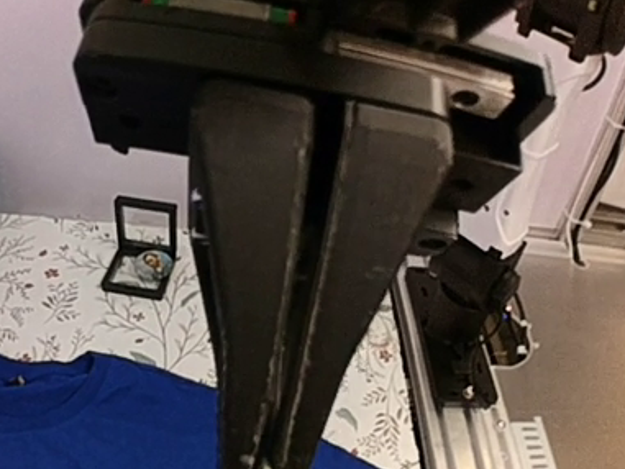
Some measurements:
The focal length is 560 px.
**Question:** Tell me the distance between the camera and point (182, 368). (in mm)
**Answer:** The estimated depth of point (182, 368) from the camera is 513 mm.

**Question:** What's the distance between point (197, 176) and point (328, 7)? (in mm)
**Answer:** The 3D distance between point (197, 176) and point (328, 7) comes to 41 mm.

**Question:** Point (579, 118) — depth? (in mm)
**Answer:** From the viewpoint of this photo, point (579, 118) is 686 mm away.

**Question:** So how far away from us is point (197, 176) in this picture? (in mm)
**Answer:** The image puts point (197, 176) at a depth of 95 mm.

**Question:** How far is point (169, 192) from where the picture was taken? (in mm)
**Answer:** Measured from the camera, point (169, 192) is 708 mm away.

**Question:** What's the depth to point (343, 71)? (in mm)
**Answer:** The image puts point (343, 71) at a depth of 97 mm.

